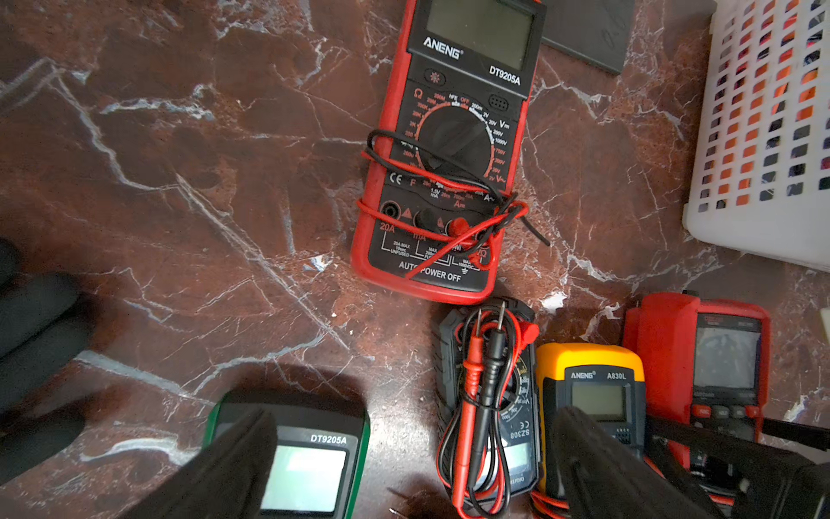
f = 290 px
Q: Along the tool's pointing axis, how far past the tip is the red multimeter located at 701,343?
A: 3.3 in
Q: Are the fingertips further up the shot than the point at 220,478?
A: yes
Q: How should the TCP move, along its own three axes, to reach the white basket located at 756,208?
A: 8.6 in to the right, then 1.2 in up, then 4.5 in forward
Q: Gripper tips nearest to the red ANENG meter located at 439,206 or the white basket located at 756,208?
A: the red ANENG meter
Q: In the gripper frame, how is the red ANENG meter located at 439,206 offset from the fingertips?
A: 0.6 in to the right, then 1.5 in up, then 3.8 in forward
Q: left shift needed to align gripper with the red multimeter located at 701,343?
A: no
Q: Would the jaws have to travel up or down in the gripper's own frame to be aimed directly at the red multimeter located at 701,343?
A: down
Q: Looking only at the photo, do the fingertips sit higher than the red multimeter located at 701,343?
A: no
